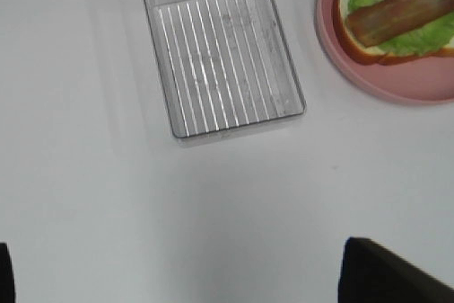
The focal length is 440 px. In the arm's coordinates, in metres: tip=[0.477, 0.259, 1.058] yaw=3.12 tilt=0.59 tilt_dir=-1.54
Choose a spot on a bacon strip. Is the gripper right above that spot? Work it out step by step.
Bacon strip: pixel (376, 23)
Spot straight below the gripper: (178, 259)
Offset right in the picture: about 0.204 m
Offset up in the picture: about 0.242 m
Picture right, in the arm's axes = (cos(yaw), sin(yaw)) = (cos(3.12), sin(3.12)) = (-1.000, 0.022)
Picture up, in the arm's axes = (-sin(yaw), cos(yaw)) = (-0.022, -1.000)
Move = offset right * picture right + offset up * picture up = 0.204 * (-1.000, 0.022) + 0.242 * (-0.022, -1.000) = (-0.209, -0.238) m
Goal = tip + move = (0.477, 0.259) + (-0.209, -0.238) = (0.268, 0.021) m
Length of the move = sqrt((-0.209)^2 + (-0.238)^2) = 0.317 m
Lined up (within 0.02 m)? 0.317 >= 0.02, so no
